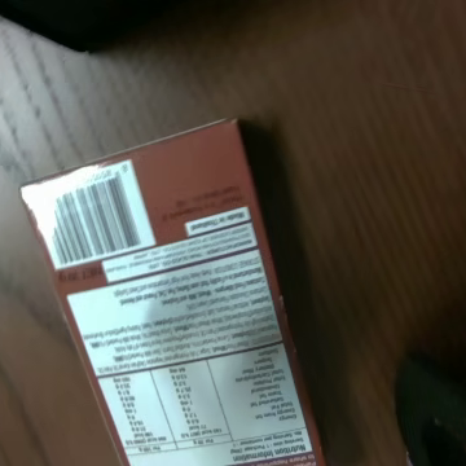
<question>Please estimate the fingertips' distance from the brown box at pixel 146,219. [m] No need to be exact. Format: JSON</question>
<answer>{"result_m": 0.06}</answer>
